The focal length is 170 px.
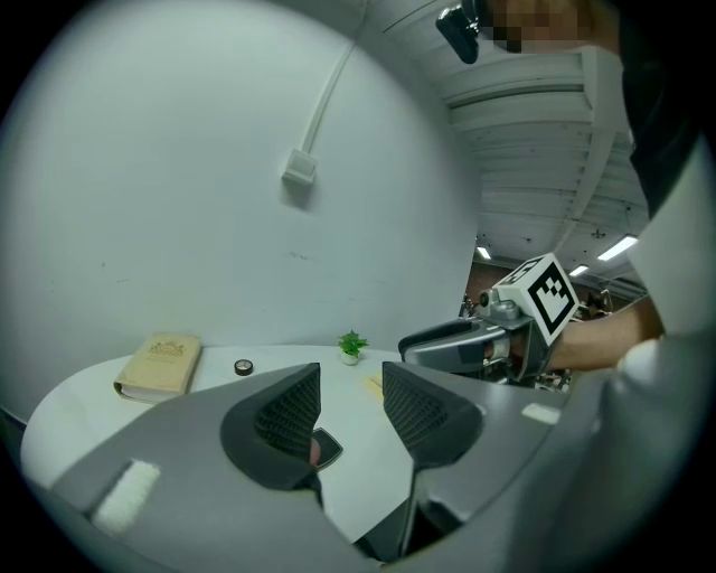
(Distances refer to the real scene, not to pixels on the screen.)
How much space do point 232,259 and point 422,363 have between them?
1.647 ft

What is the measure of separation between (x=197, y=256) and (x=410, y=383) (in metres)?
0.531

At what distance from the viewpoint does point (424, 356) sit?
141 millimetres

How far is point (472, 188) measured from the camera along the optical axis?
1.393 metres

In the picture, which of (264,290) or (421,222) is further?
(421,222)

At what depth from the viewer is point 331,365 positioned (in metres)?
0.512

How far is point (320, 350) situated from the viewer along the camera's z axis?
22.91 inches

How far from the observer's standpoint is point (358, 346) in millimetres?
528

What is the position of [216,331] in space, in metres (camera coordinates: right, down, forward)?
(-0.409, 0.143, 0.412)

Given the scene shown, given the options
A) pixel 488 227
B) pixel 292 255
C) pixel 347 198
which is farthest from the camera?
pixel 488 227

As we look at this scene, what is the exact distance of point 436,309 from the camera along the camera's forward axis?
1309 mm

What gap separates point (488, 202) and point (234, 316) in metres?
3.346

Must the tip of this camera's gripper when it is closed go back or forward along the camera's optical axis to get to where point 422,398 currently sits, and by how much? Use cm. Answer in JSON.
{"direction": "back", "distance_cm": 3.4}

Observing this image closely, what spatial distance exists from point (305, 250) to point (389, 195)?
46.9 cm

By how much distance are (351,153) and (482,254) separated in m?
5.173

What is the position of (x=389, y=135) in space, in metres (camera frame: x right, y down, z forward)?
(0.168, -0.691, 0.628)

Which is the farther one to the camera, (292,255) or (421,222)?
(421,222)

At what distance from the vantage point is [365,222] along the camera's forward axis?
2.170ft

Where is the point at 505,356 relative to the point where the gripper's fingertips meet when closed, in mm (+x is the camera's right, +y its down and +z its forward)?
(137, 16, 13)

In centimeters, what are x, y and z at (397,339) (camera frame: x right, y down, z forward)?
(27.7, 35.2, 101.9)

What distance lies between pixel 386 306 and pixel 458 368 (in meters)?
0.750

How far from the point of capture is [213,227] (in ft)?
1.174

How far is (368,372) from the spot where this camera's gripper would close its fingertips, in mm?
472

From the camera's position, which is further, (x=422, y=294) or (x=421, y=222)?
(x=422, y=294)

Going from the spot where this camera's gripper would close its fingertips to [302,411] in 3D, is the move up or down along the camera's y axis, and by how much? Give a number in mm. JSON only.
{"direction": "down", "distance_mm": 29}

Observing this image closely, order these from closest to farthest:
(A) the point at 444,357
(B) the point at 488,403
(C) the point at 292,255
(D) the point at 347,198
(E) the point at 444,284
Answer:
(B) the point at 488,403
(A) the point at 444,357
(C) the point at 292,255
(D) the point at 347,198
(E) the point at 444,284

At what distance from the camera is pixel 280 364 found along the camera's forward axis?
0.449 metres
